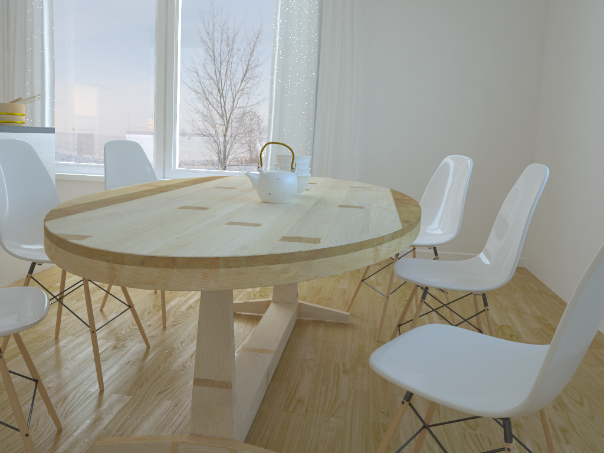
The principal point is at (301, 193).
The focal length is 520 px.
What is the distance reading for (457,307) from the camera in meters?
3.09

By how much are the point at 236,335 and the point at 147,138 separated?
2632 millimetres

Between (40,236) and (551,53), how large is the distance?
11.7ft

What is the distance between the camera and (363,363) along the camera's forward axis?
2252 millimetres

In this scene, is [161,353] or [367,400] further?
[161,353]

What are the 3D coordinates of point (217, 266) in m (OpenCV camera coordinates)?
(-0.16, 0.14, 0.99)

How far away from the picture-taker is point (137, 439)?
1.51 m

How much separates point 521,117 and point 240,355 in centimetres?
308

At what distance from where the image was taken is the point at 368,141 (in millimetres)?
4257

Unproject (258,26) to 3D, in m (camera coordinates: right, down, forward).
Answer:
(-0.36, -1.40, 4.38)

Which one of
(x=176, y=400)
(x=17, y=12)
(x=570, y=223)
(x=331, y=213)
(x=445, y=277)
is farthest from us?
(x=17, y=12)

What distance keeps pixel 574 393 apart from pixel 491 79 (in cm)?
266

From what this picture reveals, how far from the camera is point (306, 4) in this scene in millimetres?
4139

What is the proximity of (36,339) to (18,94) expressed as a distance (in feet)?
9.60

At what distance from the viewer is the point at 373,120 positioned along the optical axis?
4235mm

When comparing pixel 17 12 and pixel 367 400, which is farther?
pixel 17 12

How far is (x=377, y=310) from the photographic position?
2963 millimetres

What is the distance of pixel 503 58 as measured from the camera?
4052 mm

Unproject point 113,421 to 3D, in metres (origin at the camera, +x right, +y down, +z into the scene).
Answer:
(-0.62, 0.75, 1.72)

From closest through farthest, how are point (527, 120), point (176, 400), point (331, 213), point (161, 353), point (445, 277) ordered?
1. point (331, 213)
2. point (176, 400)
3. point (445, 277)
4. point (161, 353)
5. point (527, 120)

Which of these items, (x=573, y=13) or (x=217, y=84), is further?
(x=217, y=84)

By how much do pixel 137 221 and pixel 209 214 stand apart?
0.75ft

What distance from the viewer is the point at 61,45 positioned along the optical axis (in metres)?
4.63
